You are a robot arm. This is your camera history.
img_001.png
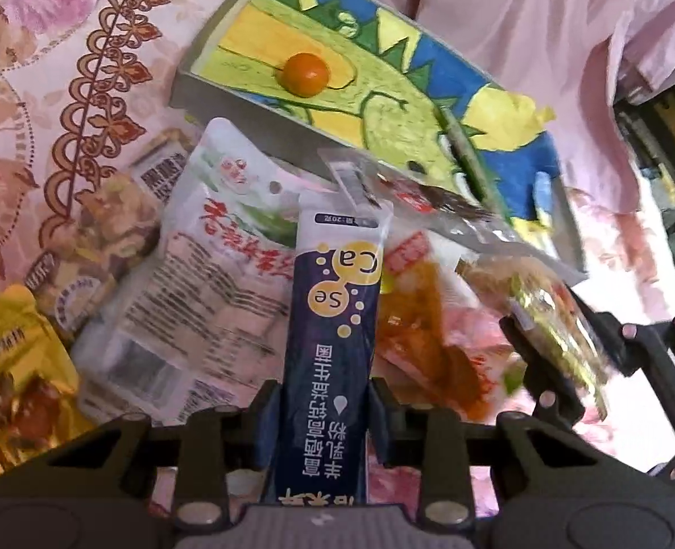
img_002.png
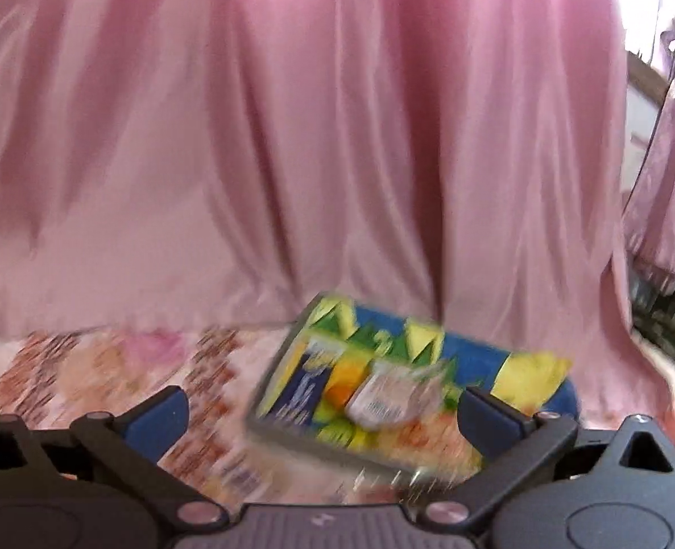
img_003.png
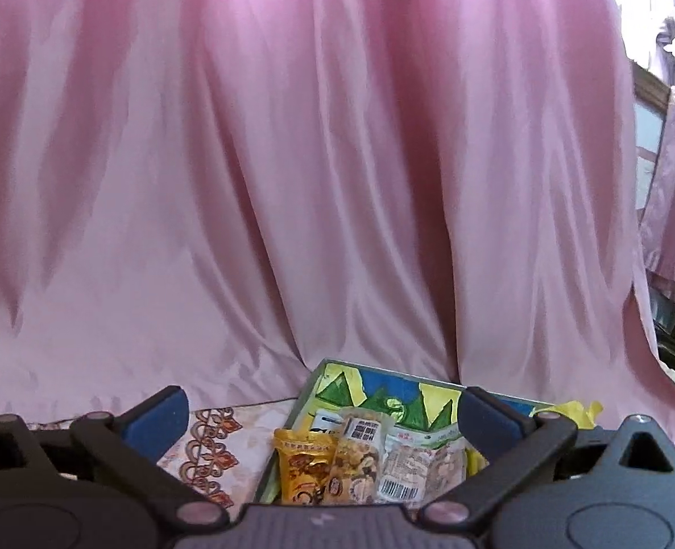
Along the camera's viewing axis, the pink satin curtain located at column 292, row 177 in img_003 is 46.4 centimeters out.
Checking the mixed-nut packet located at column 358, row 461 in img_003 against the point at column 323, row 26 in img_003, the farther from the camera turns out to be the point at column 323, row 26 in img_003.
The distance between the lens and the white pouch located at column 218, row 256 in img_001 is 18.0 centimeters.
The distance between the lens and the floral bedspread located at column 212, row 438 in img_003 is 37.8 centimeters.
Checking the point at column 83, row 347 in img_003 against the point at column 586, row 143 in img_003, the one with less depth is the point at column 83, row 347 in img_003.
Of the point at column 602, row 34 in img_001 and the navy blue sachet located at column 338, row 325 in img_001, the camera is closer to the navy blue sachet located at column 338, row 325 in img_001.
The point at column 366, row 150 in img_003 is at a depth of 48.8 centimeters.
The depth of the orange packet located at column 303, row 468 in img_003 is 33.4 centimeters.
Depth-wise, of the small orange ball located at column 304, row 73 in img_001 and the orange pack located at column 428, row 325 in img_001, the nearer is the orange pack.
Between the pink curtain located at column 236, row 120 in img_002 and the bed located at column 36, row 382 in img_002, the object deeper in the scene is the pink curtain.
